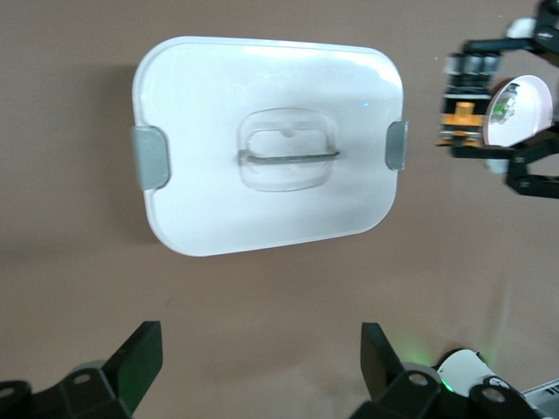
pixel of the box	(263, 87)
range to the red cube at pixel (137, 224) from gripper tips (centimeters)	no red cube visible
